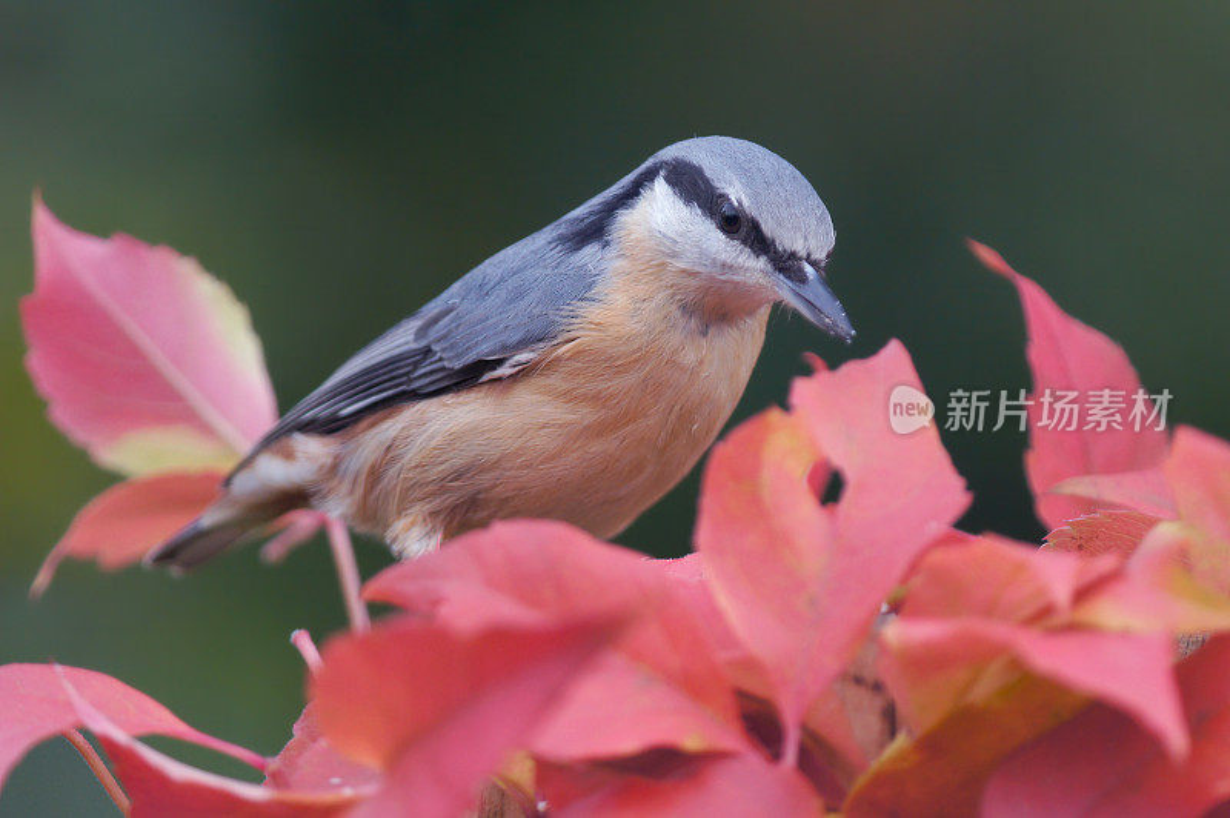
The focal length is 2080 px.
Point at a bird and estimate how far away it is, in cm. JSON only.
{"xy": [552, 365], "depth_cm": 31.7}
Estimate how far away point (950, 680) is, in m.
0.167
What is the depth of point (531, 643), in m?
0.157
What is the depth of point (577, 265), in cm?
32.9
